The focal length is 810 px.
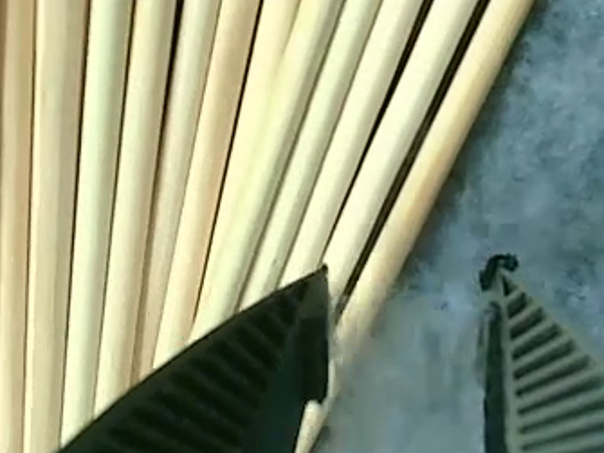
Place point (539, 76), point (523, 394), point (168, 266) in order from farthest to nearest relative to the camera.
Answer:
point (168, 266), point (539, 76), point (523, 394)

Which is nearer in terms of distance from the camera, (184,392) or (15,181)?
(184,392)

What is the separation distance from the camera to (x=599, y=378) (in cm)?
10.1

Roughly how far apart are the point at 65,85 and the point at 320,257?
0.160 ft

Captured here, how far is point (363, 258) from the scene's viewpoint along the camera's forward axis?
0.451ft

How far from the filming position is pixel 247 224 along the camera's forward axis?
13.5 cm

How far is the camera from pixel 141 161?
132mm

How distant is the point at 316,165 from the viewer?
0.427 ft

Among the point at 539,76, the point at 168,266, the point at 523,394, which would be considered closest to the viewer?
the point at 523,394

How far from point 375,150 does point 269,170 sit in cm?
1.7

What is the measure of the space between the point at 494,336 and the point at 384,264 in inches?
1.06

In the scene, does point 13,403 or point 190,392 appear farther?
point 13,403

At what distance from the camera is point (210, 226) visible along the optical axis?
13.9cm

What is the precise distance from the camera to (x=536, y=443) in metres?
0.093

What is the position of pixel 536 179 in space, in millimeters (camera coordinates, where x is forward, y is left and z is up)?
(130, -38, 8)

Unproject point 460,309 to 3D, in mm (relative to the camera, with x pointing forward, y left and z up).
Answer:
(142, -28, -14)

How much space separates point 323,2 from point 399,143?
0.082 feet

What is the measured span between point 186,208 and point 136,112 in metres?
0.018

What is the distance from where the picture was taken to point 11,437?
164 millimetres

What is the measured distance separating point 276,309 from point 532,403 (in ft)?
0.135

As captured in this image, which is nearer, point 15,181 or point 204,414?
point 204,414

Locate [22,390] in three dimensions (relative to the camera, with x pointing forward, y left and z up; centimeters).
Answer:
(16.1, 5.2, -3.1)

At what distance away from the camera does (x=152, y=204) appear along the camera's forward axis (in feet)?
0.454
